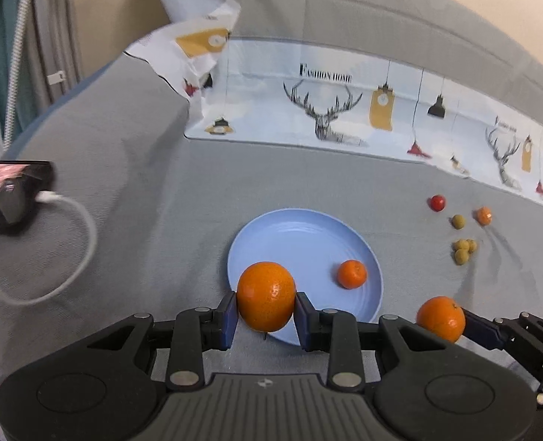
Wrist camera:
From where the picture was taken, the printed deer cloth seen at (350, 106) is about 24.0 inches away.
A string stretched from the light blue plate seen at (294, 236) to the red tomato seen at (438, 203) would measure 12.2 inches.
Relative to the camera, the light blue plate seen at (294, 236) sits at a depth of 14.8 inches.
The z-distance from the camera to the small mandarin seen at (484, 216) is 18.2 inches.
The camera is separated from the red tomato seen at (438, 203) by 18.3 inches.
